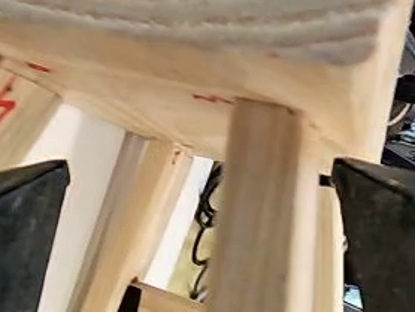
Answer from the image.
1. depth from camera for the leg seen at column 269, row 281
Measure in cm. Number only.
8.4
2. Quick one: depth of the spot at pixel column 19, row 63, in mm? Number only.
126
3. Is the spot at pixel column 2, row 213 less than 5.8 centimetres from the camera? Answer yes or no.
No
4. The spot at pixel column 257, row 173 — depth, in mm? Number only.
91
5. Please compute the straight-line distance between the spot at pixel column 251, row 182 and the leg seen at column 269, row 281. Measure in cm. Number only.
1.9
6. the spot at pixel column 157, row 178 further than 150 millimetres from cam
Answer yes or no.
Yes
